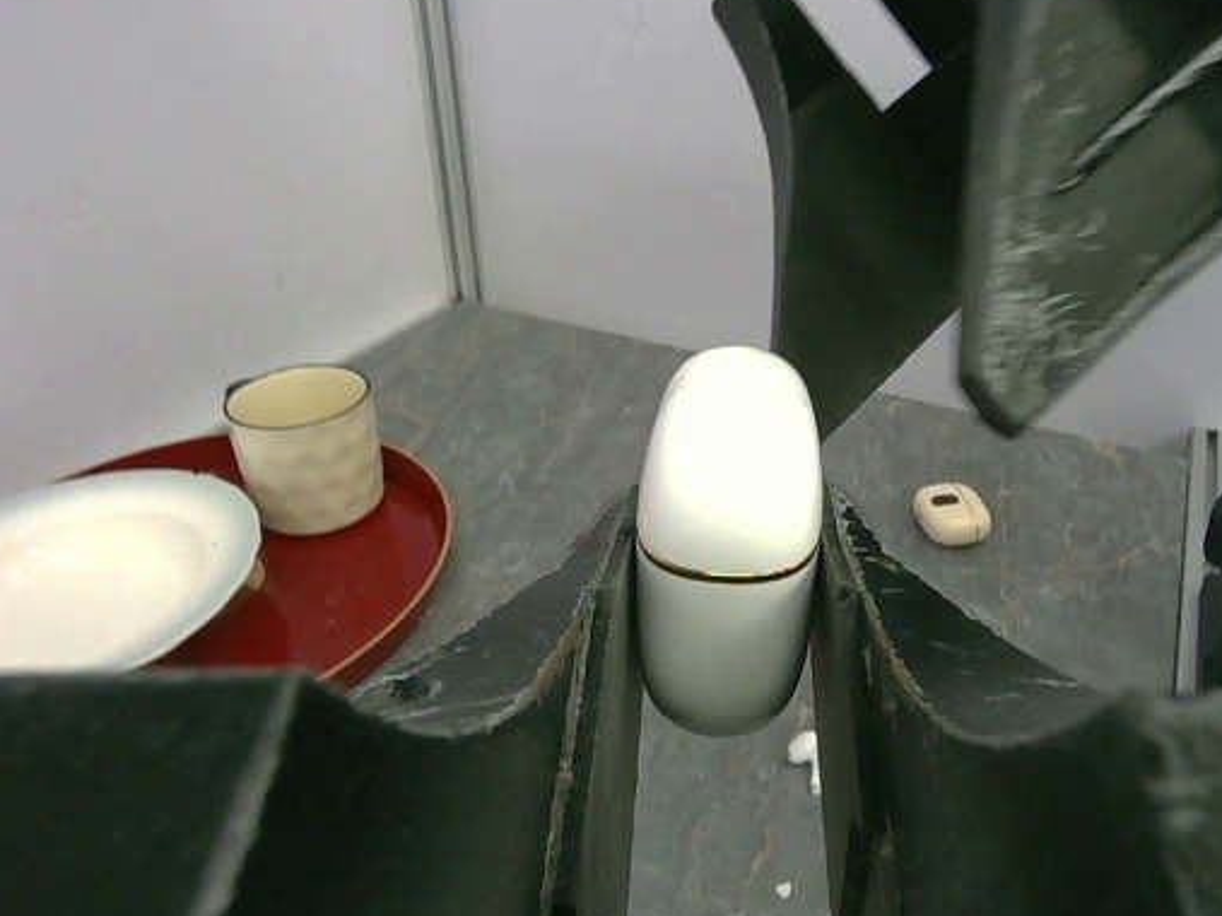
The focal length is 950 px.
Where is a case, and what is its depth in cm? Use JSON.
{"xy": [726, 536], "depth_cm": 10.9}
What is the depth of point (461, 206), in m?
0.969
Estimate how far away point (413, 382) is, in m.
0.818
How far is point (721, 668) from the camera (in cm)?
11.4
